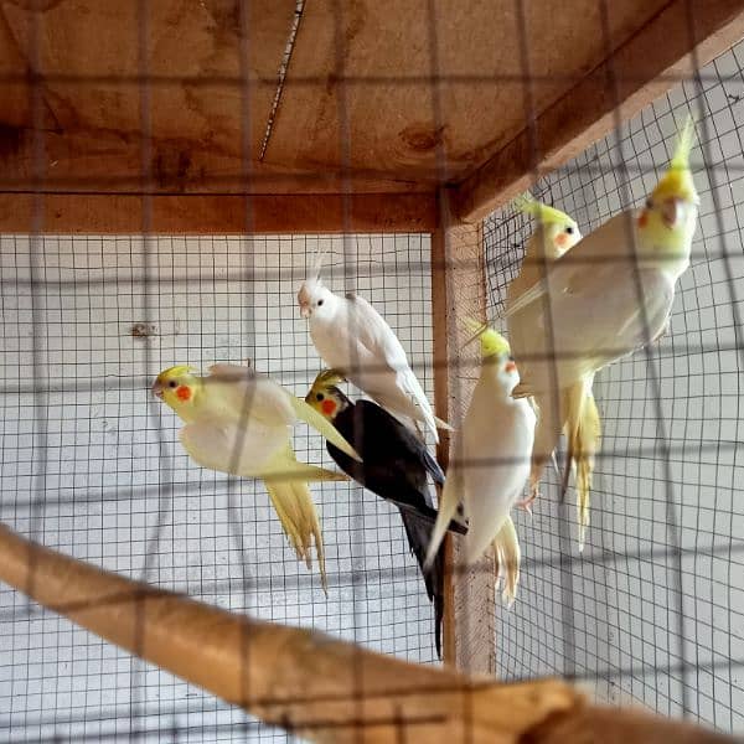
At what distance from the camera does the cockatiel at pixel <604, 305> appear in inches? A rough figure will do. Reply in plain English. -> From the lens, the cockatiel at pixel <604, 305> is about 23 in away.
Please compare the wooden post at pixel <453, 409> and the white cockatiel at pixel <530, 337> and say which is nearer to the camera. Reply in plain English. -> Of the wooden post at pixel <453, 409> and the white cockatiel at pixel <530, 337>, nearest the camera position is the white cockatiel.
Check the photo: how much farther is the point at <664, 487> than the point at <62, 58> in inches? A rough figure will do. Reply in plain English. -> The front-to-back separation from the point at <62, 58> back to the point at <664, 487> is 8 in.
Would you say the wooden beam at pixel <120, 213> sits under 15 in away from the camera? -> nope
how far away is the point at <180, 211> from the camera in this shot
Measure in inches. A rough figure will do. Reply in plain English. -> From where the picture was taken, the point at <180, 211> is about 35 in away.
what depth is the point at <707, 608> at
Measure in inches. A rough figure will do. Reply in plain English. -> The distance from the camera to the point at <707, 608> is 34 in.
